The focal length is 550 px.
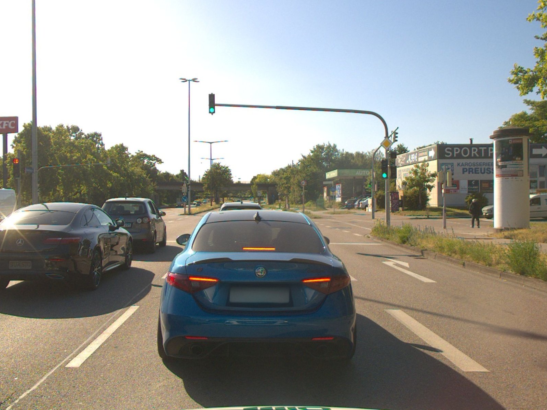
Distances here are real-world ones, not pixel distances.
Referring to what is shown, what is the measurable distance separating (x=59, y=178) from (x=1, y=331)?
68.5 meters

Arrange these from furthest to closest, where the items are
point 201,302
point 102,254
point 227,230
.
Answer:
point 102,254 → point 227,230 → point 201,302

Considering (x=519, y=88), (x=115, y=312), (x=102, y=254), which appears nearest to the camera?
(x=115, y=312)

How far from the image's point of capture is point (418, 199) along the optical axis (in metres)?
54.9

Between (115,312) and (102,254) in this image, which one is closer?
(115,312)

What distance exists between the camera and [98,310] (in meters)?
7.72

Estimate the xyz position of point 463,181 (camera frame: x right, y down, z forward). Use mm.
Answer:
(19179, -2232, 56220)

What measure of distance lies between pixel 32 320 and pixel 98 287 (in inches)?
93.1

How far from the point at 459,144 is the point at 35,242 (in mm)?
53145

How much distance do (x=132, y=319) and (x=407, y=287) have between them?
5.40 m

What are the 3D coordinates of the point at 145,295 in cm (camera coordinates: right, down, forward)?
(-208, 141, 892)

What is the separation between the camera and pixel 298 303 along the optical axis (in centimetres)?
463

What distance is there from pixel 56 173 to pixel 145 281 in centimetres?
6496

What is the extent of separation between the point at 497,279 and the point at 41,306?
8.89m

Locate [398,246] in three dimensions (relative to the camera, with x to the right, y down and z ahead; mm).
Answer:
(4485, 1422, 20044)

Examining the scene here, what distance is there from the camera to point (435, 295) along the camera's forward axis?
30.9 feet

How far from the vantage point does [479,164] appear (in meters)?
56.3

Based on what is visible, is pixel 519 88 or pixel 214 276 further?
pixel 519 88

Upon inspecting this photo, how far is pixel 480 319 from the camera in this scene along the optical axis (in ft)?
25.0

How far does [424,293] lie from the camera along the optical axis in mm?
9759

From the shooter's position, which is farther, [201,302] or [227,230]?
[227,230]

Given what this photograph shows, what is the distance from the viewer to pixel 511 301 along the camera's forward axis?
9049 millimetres

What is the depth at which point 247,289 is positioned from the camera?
15.0 feet
